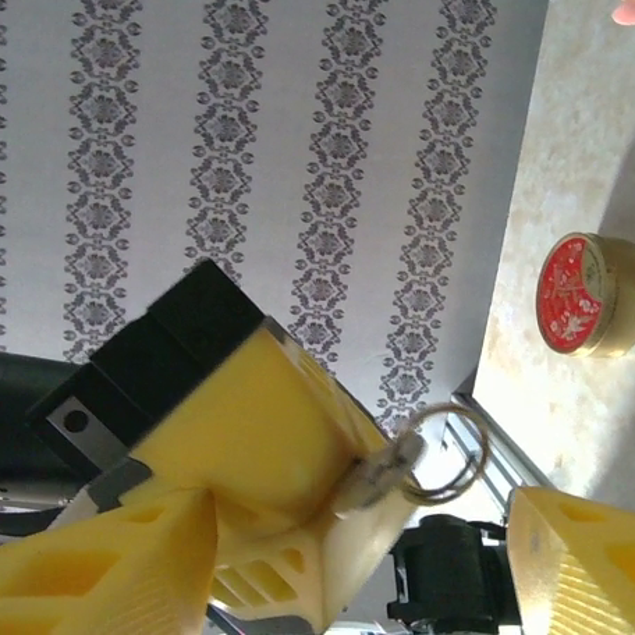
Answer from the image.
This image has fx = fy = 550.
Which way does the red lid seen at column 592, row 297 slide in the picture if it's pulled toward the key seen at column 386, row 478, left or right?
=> Left
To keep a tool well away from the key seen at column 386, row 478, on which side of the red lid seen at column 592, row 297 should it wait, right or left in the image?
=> Right
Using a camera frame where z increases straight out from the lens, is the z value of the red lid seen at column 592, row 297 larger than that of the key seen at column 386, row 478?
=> Yes
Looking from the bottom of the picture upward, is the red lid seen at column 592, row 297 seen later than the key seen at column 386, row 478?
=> Yes
